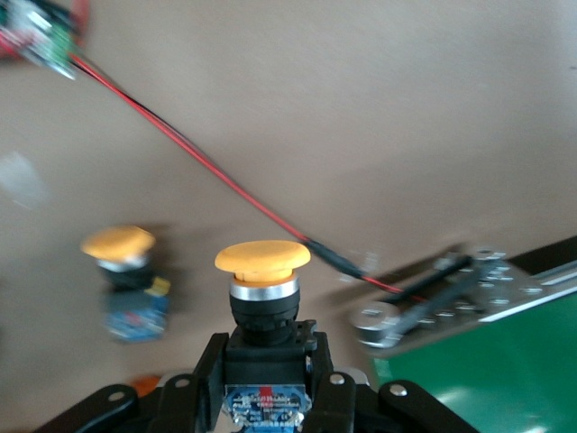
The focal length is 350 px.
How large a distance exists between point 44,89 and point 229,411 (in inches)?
8.76

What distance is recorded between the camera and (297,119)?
24.5 centimetres

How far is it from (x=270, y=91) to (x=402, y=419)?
206mm

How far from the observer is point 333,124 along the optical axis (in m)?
0.249

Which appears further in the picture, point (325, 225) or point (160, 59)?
point (325, 225)

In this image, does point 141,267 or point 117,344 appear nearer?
point 141,267

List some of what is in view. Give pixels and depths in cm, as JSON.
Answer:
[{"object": "orange-yellow button", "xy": [262, 292], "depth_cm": 13.1}]

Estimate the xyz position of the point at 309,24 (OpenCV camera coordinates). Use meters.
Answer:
(0.012, -0.129, 0.228)

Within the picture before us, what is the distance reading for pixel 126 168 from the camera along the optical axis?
0.790 ft

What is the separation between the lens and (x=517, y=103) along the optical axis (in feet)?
0.862

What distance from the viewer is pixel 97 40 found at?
0.705 feet

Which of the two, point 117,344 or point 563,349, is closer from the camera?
point 563,349

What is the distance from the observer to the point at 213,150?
0.244 m

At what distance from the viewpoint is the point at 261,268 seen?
13.1cm

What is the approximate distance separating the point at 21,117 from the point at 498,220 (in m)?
0.360

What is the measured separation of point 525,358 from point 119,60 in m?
0.341

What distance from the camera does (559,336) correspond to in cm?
24.4

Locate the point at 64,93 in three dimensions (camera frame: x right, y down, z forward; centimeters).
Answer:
(-14.5, -8.1, 22.2)
